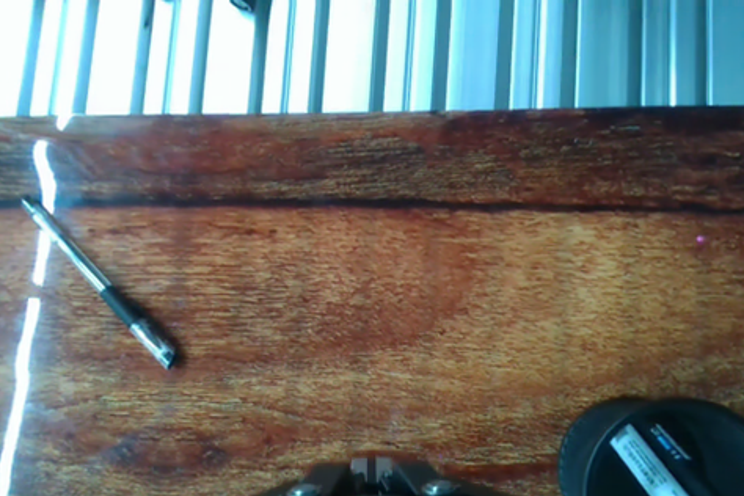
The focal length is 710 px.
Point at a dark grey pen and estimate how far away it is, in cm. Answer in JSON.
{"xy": [131, 314], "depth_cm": 43.9}
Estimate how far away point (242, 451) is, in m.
0.429
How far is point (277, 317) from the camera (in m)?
0.438
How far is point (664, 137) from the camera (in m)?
0.428
